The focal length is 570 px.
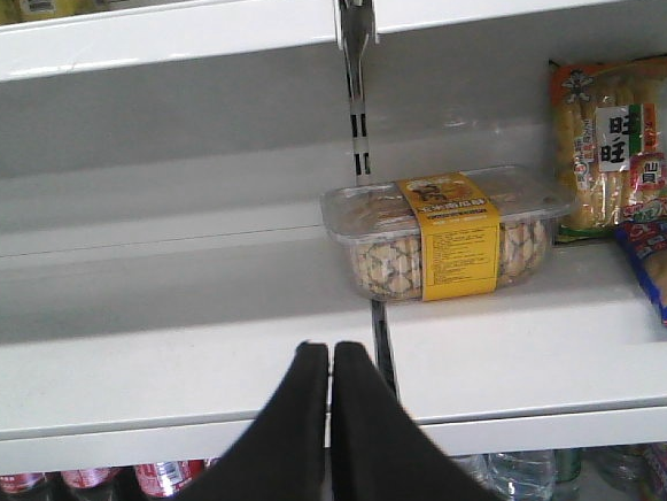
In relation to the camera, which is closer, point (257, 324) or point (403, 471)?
point (403, 471)

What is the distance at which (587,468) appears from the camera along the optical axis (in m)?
0.71

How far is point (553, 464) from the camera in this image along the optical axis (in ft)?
1.87

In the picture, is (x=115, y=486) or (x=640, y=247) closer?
(x=640, y=247)

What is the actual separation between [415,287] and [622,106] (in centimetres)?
31.0

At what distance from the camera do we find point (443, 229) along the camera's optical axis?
1.711 ft

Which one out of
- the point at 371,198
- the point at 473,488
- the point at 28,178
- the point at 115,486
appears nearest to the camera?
the point at 473,488

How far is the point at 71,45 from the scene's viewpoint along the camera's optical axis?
333 millimetres

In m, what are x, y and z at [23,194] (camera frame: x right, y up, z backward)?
(-0.408, 0.074, -0.753)

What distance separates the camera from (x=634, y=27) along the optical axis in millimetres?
637

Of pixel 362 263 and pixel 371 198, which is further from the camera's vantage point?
pixel 371 198

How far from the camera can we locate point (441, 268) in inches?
21.41

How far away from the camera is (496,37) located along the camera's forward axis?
0.65 meters

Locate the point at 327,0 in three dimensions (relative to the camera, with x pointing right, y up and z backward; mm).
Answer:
(-3, 142, -323)

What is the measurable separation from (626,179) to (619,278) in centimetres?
12.9

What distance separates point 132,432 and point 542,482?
389mm

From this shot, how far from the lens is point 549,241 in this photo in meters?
0.56

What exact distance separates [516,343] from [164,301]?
38.6 cm

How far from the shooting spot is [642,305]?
1.709 ft

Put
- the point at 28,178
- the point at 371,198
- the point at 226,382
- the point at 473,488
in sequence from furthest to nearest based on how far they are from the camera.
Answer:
the point at 28,178 → the point at 371,198 → the point at 226,382 → the point at 473,488

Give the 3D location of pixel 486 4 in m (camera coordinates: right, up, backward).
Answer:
(0.080, 0.129, -0.297)

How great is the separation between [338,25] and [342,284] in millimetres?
355

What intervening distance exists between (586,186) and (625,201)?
45mm
